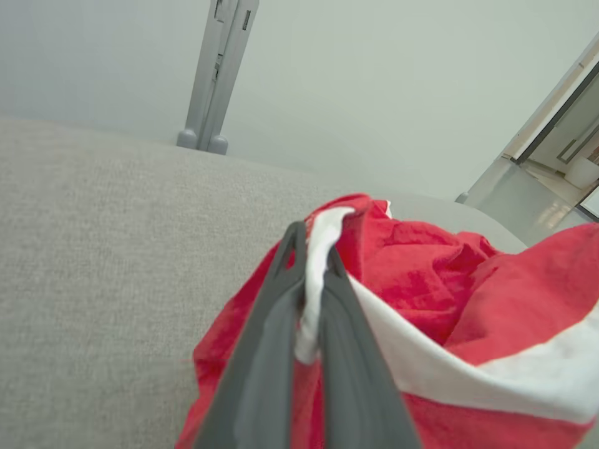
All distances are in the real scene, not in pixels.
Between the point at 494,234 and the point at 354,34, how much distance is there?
0.486 metres

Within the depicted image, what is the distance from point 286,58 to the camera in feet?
2.031

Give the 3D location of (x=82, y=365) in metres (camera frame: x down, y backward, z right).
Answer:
(0.071, -0.150, -0.109)

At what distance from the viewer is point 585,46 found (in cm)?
82.2

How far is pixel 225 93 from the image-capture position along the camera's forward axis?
2.069 feet

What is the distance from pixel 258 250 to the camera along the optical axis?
25.9 cm

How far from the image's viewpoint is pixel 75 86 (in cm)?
53.0

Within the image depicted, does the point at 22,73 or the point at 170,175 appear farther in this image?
the point at 22,73

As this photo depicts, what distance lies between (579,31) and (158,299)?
120.3 cm

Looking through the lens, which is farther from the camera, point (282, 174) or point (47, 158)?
point (282, 174)

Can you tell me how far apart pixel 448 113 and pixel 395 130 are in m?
0.169

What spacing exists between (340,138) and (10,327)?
0.756 metres

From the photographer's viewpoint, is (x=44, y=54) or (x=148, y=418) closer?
(x=148, y=418)

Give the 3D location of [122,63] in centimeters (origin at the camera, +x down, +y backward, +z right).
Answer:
(-29.4, -53.2, -32.2)

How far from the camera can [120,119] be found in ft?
1.951

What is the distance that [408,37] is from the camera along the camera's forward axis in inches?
26.30

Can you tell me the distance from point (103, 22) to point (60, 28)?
0.221ft

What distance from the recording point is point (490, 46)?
75.0 cm

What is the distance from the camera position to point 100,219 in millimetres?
218

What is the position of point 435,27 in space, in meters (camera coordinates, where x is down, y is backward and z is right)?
(-0.449, -0.672, 0.310)

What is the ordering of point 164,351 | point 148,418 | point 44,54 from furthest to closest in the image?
point 44,54, point 164,351, point 148,418

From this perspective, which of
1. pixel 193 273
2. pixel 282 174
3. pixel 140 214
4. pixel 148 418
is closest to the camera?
pixel 148 418

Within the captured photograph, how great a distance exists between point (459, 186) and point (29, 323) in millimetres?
1205
